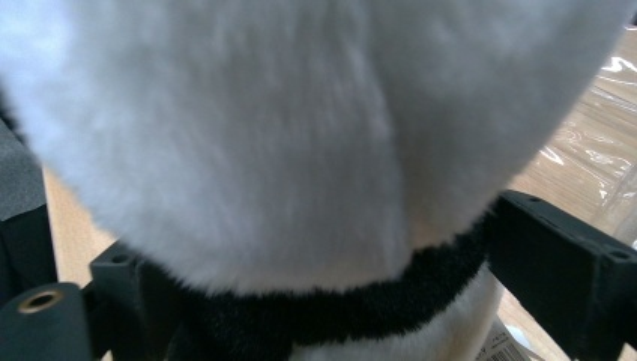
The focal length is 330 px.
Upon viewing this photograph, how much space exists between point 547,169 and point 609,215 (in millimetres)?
45

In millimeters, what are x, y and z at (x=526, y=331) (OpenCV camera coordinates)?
(104, 75, 162)

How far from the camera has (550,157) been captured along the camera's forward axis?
9.41 inches

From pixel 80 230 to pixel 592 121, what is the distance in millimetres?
389

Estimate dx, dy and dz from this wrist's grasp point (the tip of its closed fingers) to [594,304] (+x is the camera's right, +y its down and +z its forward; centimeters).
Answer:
(4.2, 1.6, -5.3)

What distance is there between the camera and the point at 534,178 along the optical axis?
226 millimetres

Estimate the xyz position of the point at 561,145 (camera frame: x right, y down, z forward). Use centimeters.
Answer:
(18.5, -2.7, 24.7)

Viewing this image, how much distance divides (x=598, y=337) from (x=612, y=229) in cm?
18.7

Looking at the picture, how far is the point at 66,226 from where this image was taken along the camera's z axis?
0.21 m

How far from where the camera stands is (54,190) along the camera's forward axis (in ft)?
0.77

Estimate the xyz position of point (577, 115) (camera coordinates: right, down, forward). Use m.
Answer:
(0.214, -0.054, 0.267)

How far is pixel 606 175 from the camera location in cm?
22.6

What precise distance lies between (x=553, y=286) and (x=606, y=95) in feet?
1.00

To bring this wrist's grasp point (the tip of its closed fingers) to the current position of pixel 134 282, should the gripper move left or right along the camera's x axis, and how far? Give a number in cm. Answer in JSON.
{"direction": "left", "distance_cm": 4.2}

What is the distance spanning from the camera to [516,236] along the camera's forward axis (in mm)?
76

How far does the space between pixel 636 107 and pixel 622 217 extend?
0.13 m

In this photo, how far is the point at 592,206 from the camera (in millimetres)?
209

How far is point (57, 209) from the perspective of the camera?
22.4cm

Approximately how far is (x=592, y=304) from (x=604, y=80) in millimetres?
327

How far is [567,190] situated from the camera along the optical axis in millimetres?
219
